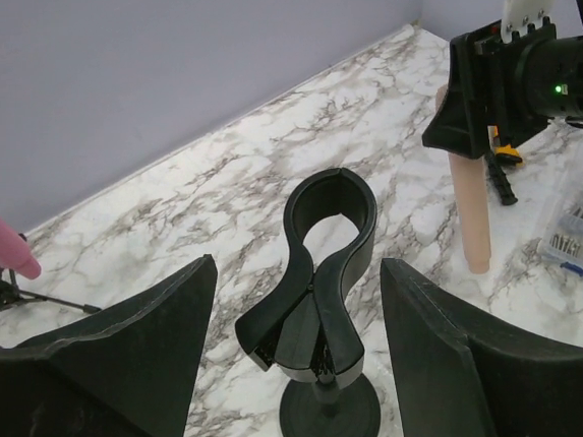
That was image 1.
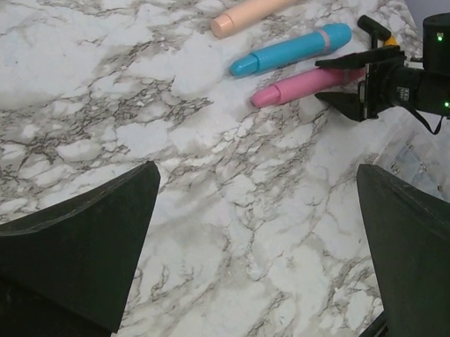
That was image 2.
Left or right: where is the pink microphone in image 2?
Right.
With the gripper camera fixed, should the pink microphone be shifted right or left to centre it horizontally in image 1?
Right.
